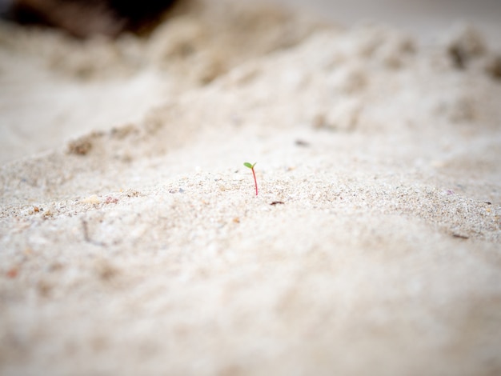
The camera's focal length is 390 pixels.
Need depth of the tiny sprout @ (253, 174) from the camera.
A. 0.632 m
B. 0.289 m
B

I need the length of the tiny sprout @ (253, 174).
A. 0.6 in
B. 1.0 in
B

